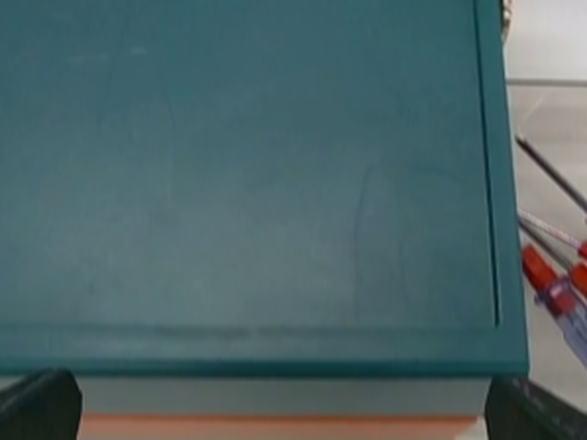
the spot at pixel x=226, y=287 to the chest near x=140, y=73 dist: 8.1 centimeters
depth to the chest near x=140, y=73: 25.9 centimeters
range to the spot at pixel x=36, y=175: 24.4 centimeters
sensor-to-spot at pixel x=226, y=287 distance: 22.8 centimeters
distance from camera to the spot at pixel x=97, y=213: 23.9 centimeters
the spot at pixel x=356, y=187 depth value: 24.0 centimeters
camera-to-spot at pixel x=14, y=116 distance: 25.3 centimeters
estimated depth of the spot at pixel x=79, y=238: 23.5 centimeters
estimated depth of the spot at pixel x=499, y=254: 22.8 centimeters
